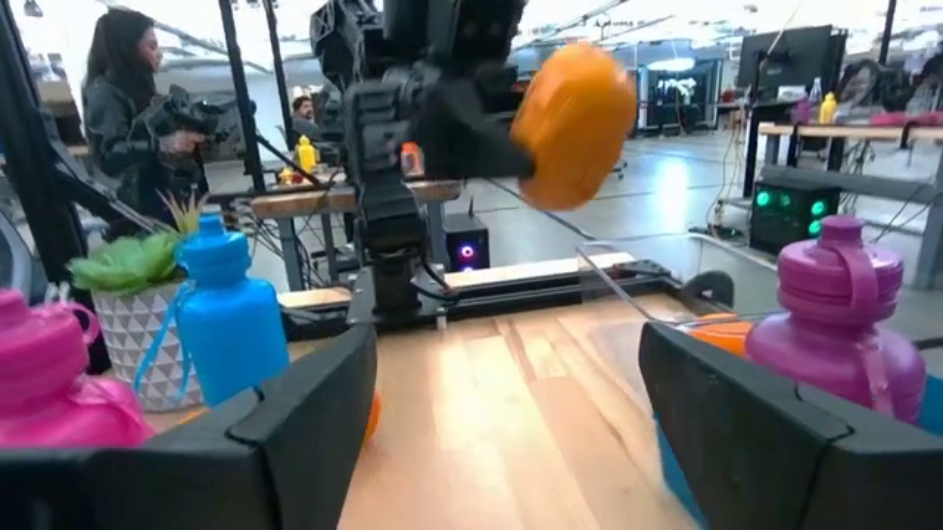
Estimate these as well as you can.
left-right and up-down from the gripper axis to the pink bottle at 67,410 - Left 19.9 centimeters, then down 8.8 centimeters
jaw tips to the pink bottle at 67,410 forward along the gripper's axis - 8.7 centimeters
